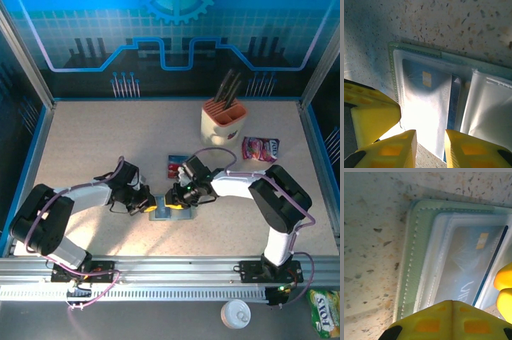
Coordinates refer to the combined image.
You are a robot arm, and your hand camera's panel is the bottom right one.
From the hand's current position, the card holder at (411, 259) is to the left.
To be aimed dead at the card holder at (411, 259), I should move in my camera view up.
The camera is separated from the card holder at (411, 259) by 3 inches.
